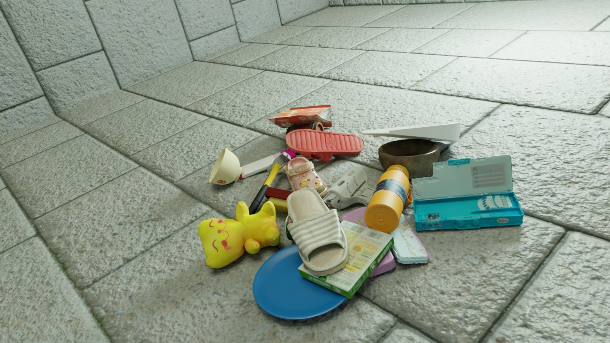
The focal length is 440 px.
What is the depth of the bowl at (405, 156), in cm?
118.7
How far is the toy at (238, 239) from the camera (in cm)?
105.3
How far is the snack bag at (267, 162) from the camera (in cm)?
140.9
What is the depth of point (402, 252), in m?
0.964
